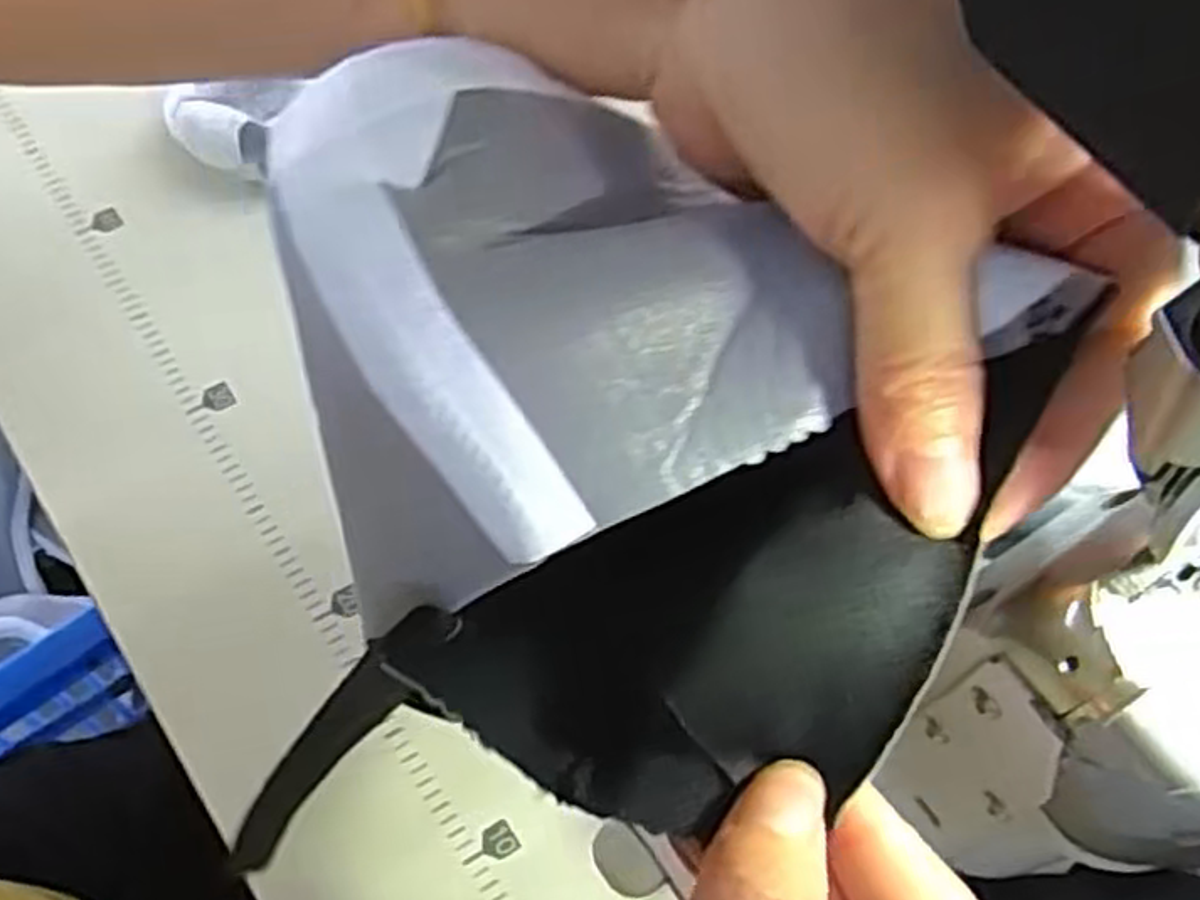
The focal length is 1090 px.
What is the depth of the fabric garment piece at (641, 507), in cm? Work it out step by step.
Endpoints: (286, 293), (1105, 293)
True span ≈ 15.6 cm
Apparent span = 1105 − 286 = 819 px
Distance from the camera = focal length × true span ÷ apparent span = 1090 × 15.6 ÷ 819 = 20.8 cm
